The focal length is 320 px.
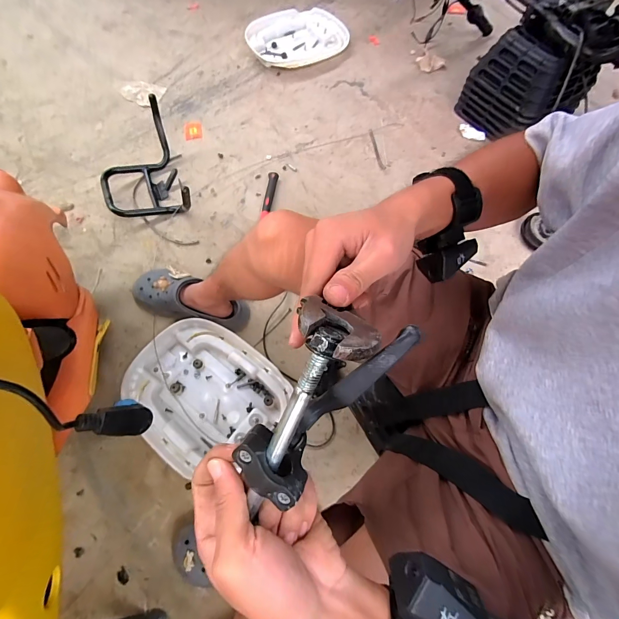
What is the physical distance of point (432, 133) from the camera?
1.026m

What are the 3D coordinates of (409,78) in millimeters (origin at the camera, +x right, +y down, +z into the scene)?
(347, -799, 1115)

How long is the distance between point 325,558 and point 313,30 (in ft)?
4.991

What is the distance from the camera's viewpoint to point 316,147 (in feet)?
3.220

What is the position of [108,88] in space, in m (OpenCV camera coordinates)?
(-0.654, -0.719, 1.046)

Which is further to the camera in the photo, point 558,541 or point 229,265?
point 229,265

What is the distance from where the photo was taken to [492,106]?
3.110 ft

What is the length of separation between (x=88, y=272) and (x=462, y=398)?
0.863 m

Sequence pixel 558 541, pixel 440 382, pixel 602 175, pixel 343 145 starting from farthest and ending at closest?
1. pixel 343 145
2. pixel 440 382
3. pixel 558 541
4. pixel 602 175

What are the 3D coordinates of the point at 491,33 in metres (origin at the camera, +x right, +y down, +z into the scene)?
(0.690, -1.044, 1.220)

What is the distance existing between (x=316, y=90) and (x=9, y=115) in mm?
958

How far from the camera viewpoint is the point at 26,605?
1.208 feet

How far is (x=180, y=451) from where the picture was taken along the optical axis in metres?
0.635

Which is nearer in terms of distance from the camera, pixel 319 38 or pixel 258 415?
pixel 258 415

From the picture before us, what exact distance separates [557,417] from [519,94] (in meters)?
0.993

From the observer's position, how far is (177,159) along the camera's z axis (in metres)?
0.938

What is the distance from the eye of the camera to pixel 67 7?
3.945 feet

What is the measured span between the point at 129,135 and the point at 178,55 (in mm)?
407

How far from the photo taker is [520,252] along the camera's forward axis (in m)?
0.840

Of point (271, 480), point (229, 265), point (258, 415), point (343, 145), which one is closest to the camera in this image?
point (271, 480)

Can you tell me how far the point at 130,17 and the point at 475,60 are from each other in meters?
1.277

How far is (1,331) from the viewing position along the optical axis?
306mm

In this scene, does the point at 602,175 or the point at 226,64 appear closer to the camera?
the point at 602,175
